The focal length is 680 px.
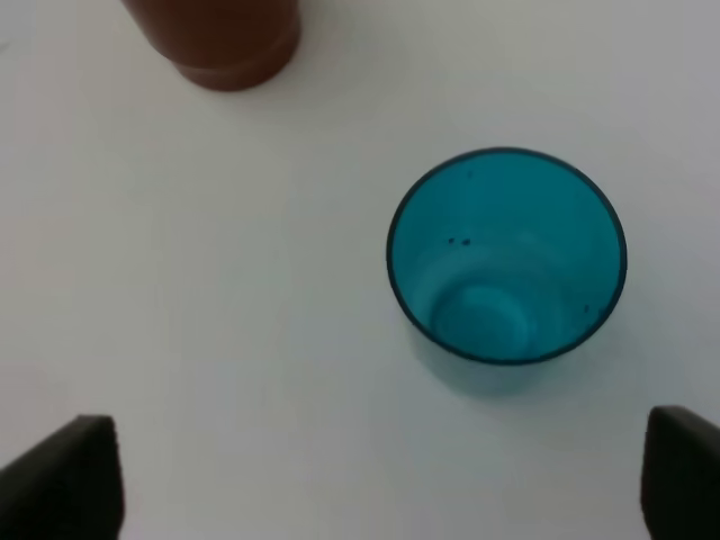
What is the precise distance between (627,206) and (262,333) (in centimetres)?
17.1

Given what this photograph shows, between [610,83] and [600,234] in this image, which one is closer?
[600,234]

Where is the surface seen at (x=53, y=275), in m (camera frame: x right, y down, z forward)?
(-0.139, 0.002, 0.310)

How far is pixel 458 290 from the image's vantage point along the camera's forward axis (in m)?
0.294

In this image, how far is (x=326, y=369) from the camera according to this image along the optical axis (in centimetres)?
29.4

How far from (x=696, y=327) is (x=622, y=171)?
0.076 metres

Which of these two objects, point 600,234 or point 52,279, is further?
point 52,279

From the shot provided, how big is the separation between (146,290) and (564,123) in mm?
205

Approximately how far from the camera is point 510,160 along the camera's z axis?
24.6cm

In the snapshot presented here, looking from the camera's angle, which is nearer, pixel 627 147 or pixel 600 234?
pixel 600 234

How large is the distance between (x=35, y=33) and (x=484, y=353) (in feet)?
0.878

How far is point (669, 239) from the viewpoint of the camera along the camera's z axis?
0.304 metres

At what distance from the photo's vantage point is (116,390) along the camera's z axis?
29.5 cm

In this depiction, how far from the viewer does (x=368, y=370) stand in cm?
29.3

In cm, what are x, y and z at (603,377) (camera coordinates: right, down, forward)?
(10.1, 4.4, 28.9)

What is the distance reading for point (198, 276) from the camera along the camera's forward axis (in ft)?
1.008

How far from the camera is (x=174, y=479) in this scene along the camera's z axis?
0.283m

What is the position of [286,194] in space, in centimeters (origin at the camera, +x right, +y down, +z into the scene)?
(-3.5, -3.6, 31.6)

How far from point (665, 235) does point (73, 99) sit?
281 mm

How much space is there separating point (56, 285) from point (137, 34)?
12.9 cm

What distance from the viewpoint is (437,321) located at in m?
0.293
